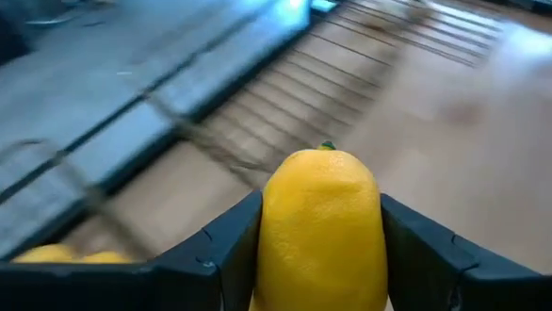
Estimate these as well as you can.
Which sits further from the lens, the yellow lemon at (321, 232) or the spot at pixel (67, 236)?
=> spot at pixel (67, 236)
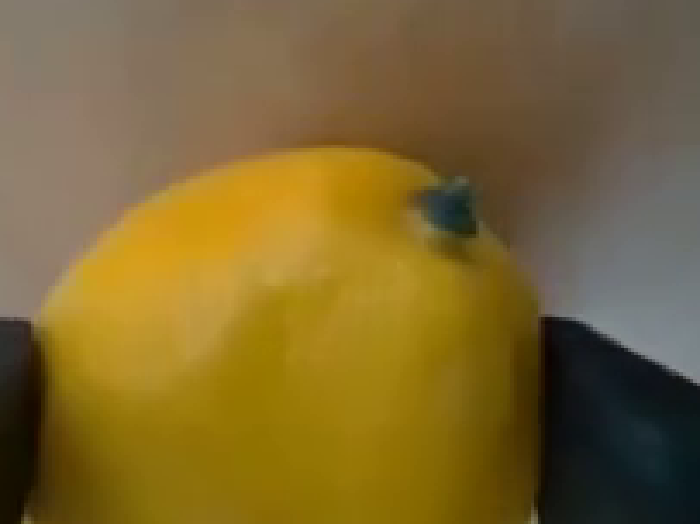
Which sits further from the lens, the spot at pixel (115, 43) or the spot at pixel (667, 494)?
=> spot at pixel (115, 43)
